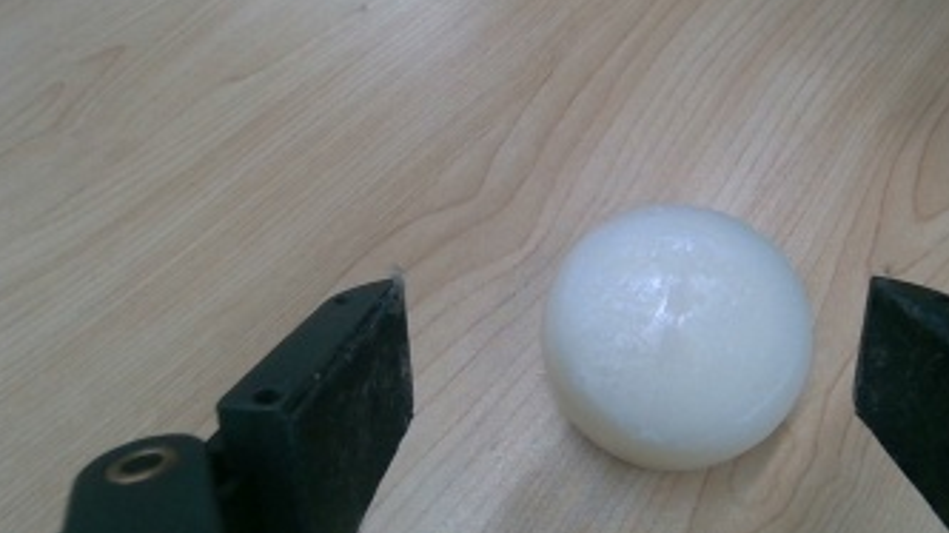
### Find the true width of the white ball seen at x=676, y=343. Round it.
Looks like 6 centimeters.

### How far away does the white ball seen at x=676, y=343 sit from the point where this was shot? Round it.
Its depth is about 14 centimeters.

